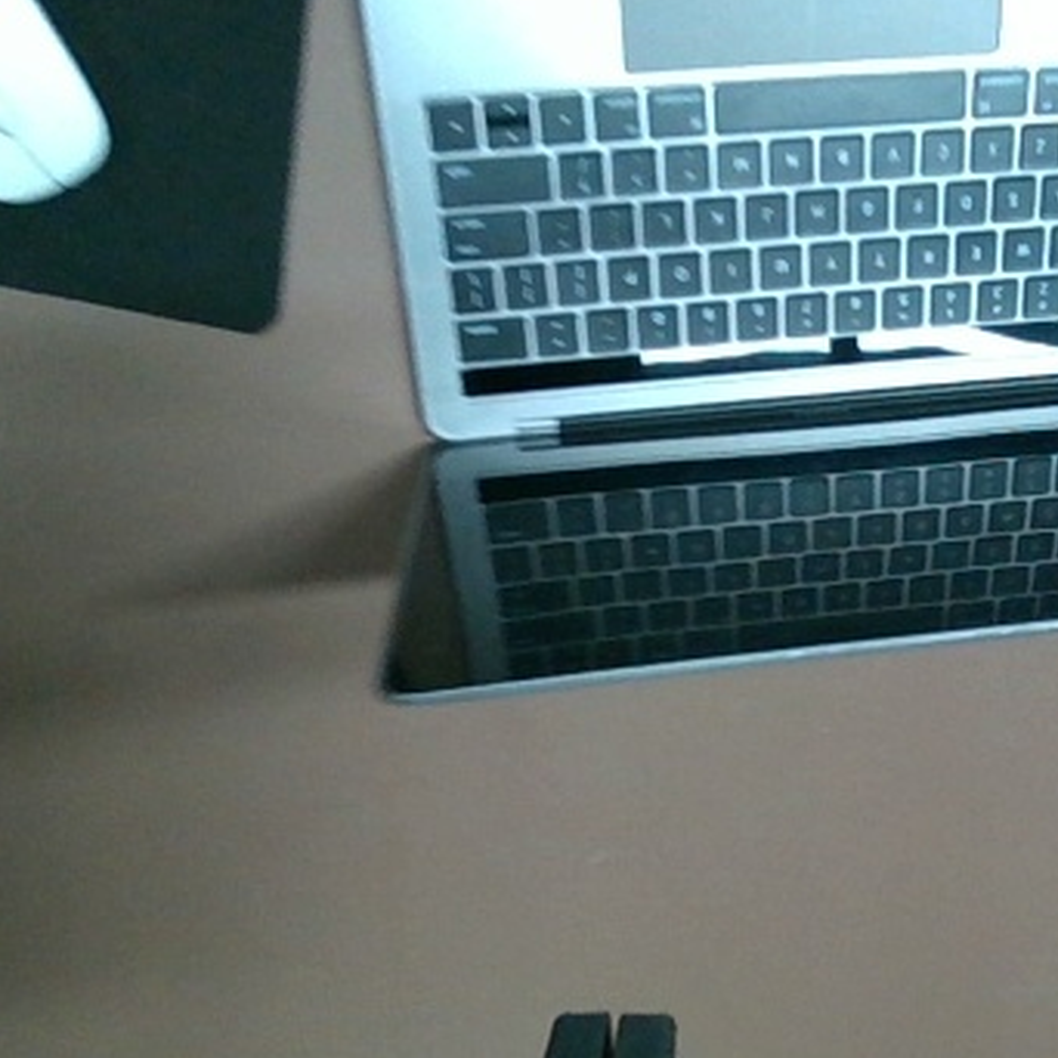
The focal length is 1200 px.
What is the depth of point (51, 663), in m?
0.472
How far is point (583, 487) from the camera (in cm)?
41.4
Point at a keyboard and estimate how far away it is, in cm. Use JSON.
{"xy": [768, 208], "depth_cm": 43.4}
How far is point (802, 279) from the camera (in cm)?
44.7
